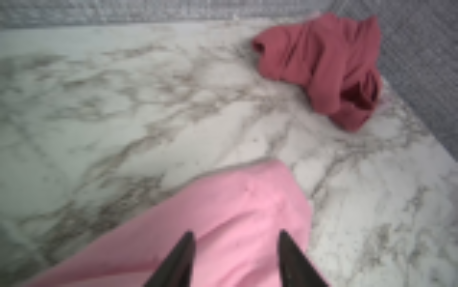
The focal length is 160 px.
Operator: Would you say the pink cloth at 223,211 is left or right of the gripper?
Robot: left
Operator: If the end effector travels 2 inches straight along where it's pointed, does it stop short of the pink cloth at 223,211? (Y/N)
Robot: Y
